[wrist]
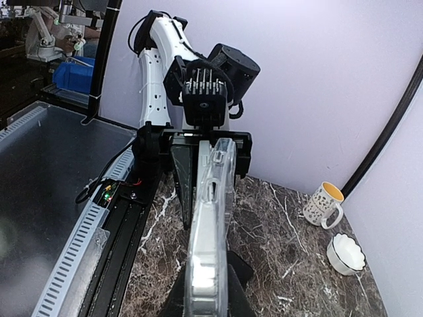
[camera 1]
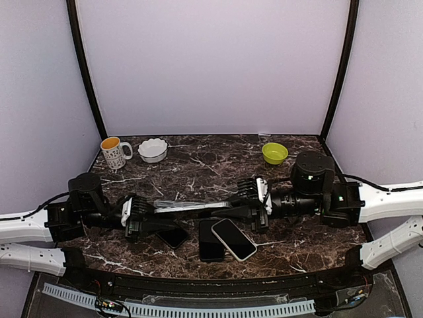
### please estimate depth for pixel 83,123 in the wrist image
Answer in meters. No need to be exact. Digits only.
0.64

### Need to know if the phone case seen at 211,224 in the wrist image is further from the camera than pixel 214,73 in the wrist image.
no

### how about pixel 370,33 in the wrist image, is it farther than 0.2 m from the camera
yes

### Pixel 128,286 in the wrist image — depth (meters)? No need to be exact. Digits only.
0.32

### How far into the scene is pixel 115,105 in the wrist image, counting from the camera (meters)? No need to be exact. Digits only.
0.69

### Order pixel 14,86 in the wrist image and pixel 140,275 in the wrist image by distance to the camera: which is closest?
pixel 140,275 in the wrist image

